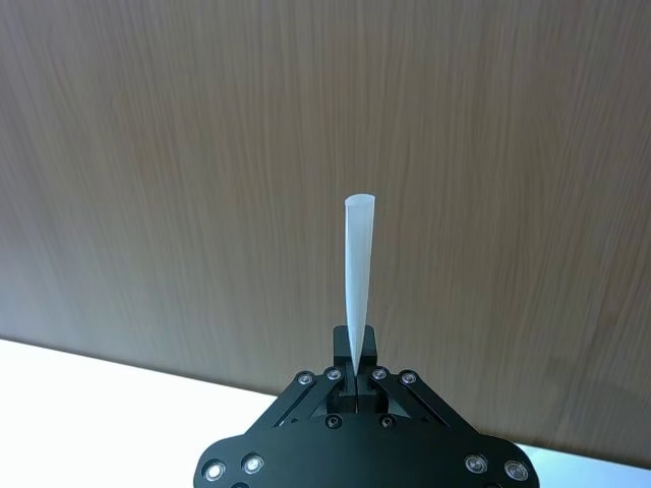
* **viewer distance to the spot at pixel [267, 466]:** 10.8 centimeters.
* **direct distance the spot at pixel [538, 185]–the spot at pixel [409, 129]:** 10.1 centimeters.
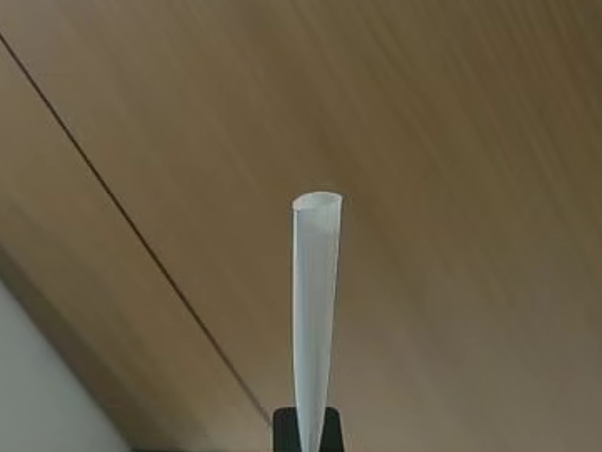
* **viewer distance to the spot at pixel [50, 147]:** 61.6 centimeters.
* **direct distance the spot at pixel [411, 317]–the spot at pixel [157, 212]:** 24.4 centimeters.
